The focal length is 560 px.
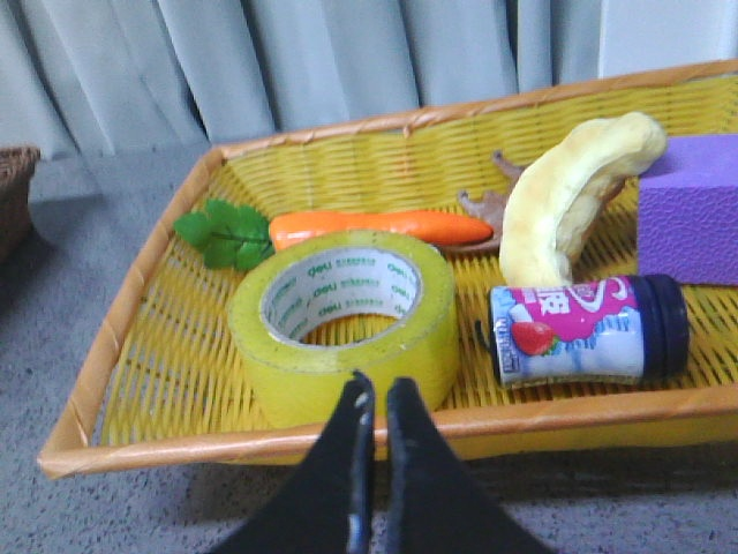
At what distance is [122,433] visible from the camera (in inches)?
9.07

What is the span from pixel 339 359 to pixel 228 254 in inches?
6.06

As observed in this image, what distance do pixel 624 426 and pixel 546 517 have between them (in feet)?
0.221

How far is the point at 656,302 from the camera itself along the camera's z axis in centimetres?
23.5

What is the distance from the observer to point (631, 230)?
1.181 feet

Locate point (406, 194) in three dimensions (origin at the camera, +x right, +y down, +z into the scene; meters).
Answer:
(0.025, -0.053, 0.426)

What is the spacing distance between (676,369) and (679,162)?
4.81 inches

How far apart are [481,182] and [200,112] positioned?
0.350 metres

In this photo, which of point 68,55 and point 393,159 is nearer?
point 393,159

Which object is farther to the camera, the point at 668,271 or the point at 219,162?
the point at 219,162

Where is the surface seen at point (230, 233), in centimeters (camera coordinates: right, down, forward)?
(-9.2, -2.0, 36.2)

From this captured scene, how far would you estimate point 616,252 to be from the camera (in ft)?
1.139

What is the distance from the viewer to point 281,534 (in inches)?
2.56

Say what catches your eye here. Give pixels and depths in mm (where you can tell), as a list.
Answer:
- yellow tape roll (344, 317): 336 mm
- orange carrot (369, 226)
- banana (571, 186): 305 mm
- purple block (692, 208): 284 mm
- small strawberry bottle (582, 329): 239 mm
- yellow basket (151, 278): 305 mm

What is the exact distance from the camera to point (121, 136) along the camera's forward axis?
2.087 feet

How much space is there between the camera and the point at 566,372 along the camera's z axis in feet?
0.798

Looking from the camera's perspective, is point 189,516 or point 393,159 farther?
point 393,159

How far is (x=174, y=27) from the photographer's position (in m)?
0.557
